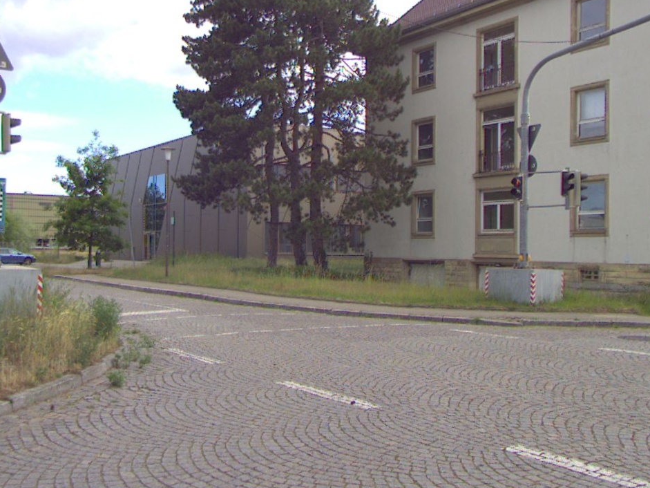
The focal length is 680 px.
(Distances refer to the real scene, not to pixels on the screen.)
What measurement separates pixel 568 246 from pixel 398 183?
7.16m

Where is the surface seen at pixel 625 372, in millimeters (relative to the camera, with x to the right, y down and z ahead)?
(3519, 1467, 8757)

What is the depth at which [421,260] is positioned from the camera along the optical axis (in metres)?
35.1

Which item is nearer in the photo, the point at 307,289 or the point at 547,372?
the point at 547,372

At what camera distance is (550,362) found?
30.2ft

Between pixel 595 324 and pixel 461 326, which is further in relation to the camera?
pixel 595 324

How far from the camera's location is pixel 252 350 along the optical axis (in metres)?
9.58

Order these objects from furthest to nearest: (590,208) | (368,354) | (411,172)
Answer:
(411,172) → (590,208) → (368,354)

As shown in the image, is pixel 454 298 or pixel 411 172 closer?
pixel 454 298

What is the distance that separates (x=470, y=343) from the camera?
10.7 m

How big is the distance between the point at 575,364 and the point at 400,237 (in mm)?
26624

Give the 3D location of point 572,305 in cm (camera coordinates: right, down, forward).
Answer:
(611, 149, 1828)

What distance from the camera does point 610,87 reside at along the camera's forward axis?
27.4 m

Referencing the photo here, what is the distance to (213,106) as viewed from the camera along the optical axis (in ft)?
102

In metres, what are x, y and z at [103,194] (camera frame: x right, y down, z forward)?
(-12.25, -2.62, 36.23)

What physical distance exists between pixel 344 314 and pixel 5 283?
25.2 ft

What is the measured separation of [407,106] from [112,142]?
657 inches

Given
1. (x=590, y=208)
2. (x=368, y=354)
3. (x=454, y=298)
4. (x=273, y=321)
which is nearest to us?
(x=368, y=354)

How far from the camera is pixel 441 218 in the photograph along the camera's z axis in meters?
33.6

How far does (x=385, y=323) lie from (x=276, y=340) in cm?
352

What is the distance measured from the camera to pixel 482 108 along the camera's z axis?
108 ft

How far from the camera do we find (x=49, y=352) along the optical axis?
7.72 meters

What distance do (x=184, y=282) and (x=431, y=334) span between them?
14237mm
